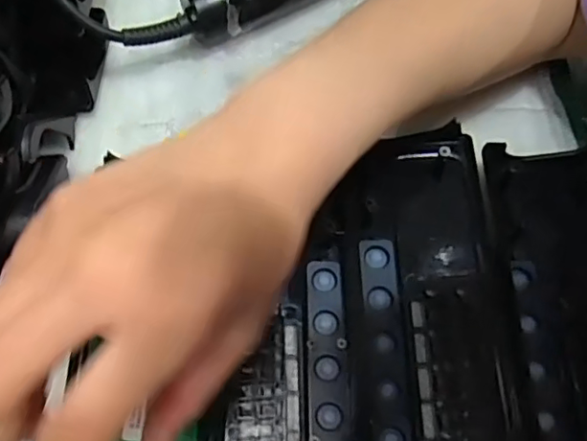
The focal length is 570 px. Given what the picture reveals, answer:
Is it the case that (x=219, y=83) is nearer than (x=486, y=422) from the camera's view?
No

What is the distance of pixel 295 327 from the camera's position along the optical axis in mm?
283

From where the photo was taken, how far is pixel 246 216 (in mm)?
182

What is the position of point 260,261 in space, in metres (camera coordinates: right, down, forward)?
(-0.011, 0.013, 0.182)

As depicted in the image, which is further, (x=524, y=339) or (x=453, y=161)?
(x=453, y=161)

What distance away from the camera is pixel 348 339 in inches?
10.84

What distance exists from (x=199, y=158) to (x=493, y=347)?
168 millimetres

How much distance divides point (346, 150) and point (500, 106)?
0.512ft

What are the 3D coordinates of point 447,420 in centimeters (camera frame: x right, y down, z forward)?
(6.9, 9.1, 26.2)

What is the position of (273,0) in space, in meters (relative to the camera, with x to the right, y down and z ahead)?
(-0.013, -0.130, 0.345)

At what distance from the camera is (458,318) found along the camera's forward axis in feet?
0.92

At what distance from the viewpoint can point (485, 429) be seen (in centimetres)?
25.8

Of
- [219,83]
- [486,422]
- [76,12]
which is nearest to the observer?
[486,422]

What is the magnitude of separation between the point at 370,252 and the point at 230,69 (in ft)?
0.48

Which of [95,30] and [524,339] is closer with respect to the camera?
[524,339]

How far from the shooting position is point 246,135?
7.99 inches

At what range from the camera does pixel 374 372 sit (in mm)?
270

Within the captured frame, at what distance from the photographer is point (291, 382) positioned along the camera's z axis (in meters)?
0.27

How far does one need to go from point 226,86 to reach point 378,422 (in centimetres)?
20.9

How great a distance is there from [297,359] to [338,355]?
0.02 metres

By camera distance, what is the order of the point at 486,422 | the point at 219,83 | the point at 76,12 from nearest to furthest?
the point at 486,422
the point at 76,12
the point at 219,83

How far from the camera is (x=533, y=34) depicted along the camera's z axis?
0.942 ft

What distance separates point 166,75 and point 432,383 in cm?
23.3
